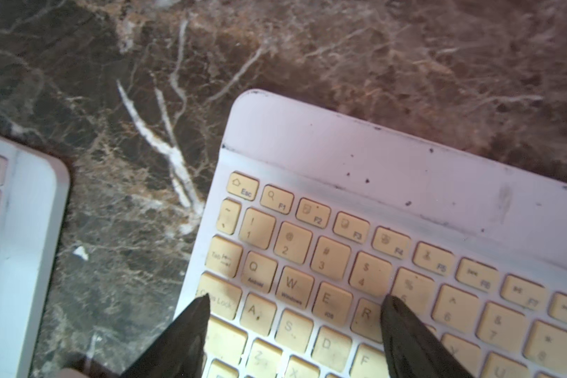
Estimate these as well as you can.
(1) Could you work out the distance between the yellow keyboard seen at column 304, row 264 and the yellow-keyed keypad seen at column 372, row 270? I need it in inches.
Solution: Looks like 1.1in.
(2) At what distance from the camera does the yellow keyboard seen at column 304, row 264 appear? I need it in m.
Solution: Looks like 0.097m.
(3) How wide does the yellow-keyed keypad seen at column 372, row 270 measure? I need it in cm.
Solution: I'd estimate 1.5cm.
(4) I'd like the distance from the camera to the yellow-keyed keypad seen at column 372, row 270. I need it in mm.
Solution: It's 93mm away.
